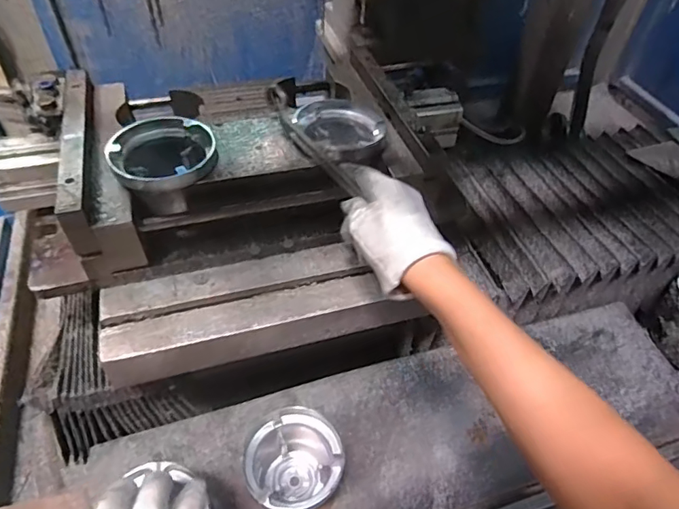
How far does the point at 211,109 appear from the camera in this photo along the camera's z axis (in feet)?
1.774

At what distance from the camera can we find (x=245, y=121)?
523 millimetres

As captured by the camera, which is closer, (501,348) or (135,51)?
(501,348)

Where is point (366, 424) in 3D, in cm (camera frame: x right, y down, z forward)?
(3.2, 19.3, 55.5)

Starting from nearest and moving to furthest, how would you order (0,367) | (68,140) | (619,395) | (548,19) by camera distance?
(68,140), (619,395), (0,367), (548,19)

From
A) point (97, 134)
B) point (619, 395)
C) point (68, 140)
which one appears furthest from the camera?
point (619, 395)

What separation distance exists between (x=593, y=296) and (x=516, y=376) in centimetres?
40.1

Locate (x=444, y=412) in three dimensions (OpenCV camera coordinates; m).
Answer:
(0.121, 0.182, 0.558)

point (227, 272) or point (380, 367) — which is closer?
point (227, 272)

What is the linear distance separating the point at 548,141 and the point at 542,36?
0.246 metres

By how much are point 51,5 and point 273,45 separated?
15.12 inches

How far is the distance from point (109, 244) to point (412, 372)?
363 mm

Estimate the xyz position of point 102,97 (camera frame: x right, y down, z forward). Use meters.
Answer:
(-0.254, -0.169, 0.551)

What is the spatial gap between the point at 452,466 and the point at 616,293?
1.188ft

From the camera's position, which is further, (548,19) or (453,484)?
(548,19)

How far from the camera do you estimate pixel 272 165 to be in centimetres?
47.7

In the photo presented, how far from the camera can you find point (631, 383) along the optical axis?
0.602 meters

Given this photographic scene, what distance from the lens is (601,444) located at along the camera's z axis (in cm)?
31.5

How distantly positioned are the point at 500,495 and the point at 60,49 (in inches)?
38.59

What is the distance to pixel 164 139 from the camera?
486mm

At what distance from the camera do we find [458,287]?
0.359 metres

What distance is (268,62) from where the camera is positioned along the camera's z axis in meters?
1.044

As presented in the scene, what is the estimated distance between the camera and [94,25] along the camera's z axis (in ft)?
2.958
